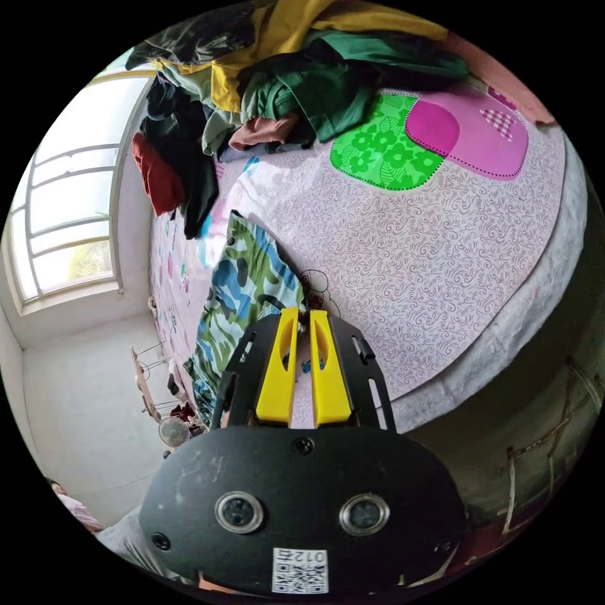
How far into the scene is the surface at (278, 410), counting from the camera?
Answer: 6.1 centimetres.
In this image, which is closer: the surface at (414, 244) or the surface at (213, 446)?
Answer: The surface at (213, 446).
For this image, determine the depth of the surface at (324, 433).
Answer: 4.7 centimetres.
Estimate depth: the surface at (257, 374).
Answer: 7.4 centimetres.
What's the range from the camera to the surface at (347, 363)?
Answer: 8.0 centimetres.
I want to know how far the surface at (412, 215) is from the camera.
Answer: 9.1 centimetres.
